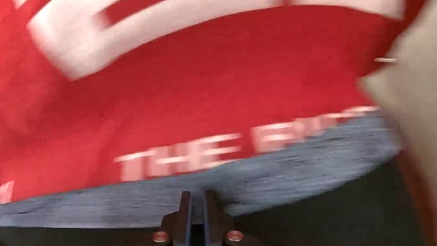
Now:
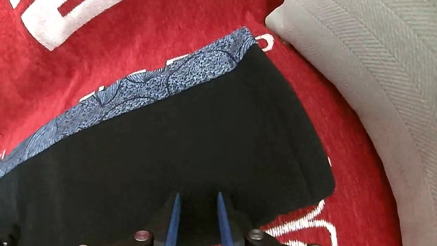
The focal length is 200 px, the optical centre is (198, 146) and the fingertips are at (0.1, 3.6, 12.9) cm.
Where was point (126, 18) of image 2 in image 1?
[199, 51]
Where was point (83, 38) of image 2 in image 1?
[130, 69]
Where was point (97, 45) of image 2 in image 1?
[151, 82]
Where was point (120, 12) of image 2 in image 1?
[192, 40]
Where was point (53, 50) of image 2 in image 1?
[81, 79]
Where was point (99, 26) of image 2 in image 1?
[156, 56]
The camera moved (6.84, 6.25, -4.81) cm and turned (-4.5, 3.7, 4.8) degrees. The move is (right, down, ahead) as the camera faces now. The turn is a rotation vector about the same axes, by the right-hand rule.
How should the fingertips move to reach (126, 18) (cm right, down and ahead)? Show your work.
Match in image 1: (199, 51)
Lens distortion: too large to triangulate
Depth by eye ≈ 18.4 cm
Right of the camera ≈ -8.2 cm
Down from the camera ≈ -14.6 cm
From the fingertips = (right, down, depth) − fingertips = (-8.2, -14.6, 18.4) − (0.1, 3.6, 12.9) = (-8.3, -18.2, 5.5) cm
Is that point where the fingertips would close? no
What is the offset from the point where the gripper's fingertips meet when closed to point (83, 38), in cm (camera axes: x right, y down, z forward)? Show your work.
Match in image 1: (130, 69)
Lens distortion: too large to triangulate
Depth by eye ≈ 18.6 cm
Right of the camera ≈ -13.8 cm
Down from the camera ≈ -13.1 cm
From the fingertips = (right, down, depth) − fingertips = (-13.8, -13.1, 18.6) − (0.1, 3.6, 12.9) = (-13.9, -16.7, 5.7) cm
Is that point where the fingertips would close? no
